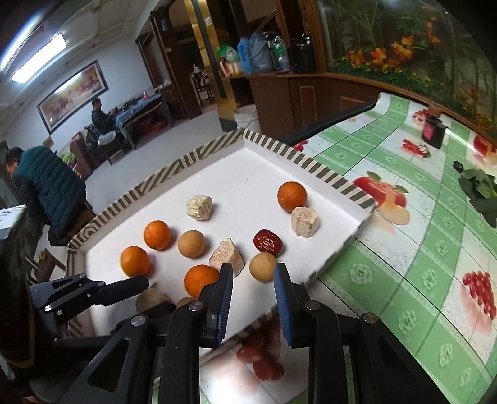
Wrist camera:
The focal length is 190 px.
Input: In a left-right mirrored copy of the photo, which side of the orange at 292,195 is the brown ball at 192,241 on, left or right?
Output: Right
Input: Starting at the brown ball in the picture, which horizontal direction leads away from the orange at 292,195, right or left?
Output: Left
